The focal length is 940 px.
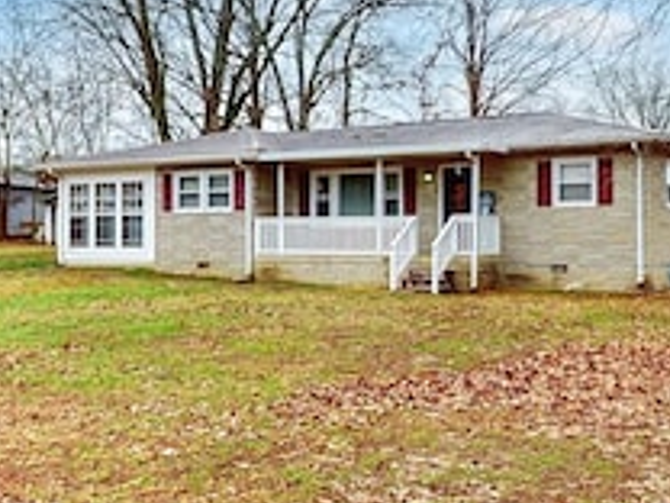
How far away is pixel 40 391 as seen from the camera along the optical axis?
9220 mm

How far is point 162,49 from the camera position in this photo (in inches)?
1139

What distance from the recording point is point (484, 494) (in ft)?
18.8

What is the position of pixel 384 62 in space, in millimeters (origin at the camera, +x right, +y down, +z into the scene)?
(1707, -6232, 30398)

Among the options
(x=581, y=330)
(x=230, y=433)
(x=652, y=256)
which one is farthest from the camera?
(x=652, y=256)

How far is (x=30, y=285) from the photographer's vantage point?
19.0 meters

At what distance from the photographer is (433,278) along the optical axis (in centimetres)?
1803

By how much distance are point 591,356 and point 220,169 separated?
12607 millimetres

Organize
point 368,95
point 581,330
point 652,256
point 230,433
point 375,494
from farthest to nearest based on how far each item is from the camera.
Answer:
point 368,95 > point 652,256 > point 581,330 > point 230,433 > point 375,494

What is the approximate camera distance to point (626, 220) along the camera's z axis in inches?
690

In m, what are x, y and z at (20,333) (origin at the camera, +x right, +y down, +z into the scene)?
(-4.08, 1.05, 12.62)

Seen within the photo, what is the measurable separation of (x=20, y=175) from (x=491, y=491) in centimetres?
3609

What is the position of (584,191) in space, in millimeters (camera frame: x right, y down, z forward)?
(4931, -1191, 18052)

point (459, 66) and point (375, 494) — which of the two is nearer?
point (375, 494)

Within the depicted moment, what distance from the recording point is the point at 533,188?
18.7 metres

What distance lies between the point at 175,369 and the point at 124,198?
13868 millimetres

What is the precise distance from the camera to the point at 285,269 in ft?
67.9

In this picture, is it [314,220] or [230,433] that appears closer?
[230,433]

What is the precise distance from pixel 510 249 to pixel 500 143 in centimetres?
234

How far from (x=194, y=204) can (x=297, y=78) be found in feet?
32.7

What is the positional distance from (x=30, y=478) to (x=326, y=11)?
23.9m

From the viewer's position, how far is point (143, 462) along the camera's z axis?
6661 mm

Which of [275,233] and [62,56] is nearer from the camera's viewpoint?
[275,233]
